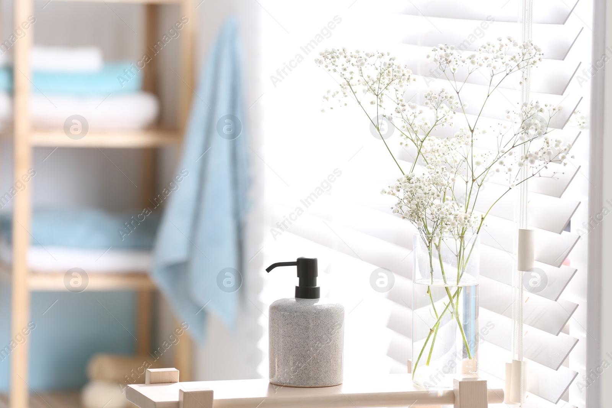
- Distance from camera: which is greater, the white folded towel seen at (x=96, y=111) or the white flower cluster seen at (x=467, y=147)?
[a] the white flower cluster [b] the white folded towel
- b
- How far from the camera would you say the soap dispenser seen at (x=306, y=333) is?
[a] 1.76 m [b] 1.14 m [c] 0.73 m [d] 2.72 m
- b
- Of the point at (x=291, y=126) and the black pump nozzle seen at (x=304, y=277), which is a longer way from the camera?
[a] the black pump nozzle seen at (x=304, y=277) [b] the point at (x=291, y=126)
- b
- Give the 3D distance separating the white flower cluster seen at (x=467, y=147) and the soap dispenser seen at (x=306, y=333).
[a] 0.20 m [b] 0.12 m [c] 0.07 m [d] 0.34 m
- d
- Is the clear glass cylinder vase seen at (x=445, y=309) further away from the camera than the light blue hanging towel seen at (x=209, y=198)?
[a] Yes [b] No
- b
